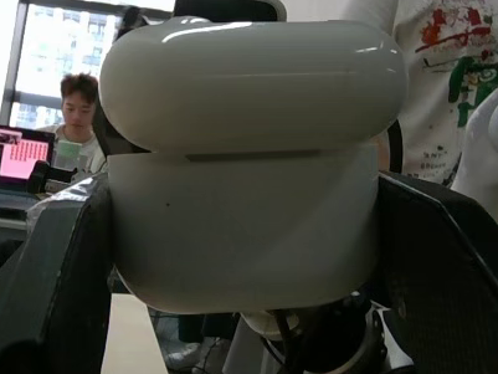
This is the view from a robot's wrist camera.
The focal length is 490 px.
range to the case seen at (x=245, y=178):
8.9 cm
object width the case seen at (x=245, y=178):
5.1 cm
